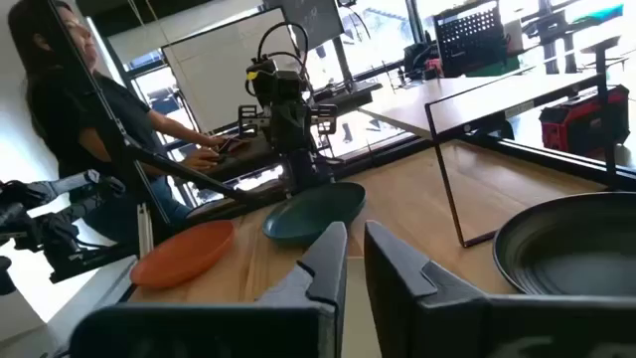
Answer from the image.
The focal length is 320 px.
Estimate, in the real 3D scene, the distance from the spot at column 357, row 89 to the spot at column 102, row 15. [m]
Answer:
2.62 m
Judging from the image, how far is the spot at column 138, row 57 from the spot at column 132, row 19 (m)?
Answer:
0.30 m
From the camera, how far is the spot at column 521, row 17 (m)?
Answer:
2.45 m
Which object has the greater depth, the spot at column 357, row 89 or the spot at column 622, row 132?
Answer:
The spot at column 622, row 132
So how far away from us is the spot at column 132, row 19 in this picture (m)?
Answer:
2.65 m
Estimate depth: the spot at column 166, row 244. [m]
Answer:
0.67 m
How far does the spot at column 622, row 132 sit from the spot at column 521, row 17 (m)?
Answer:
1.10 m
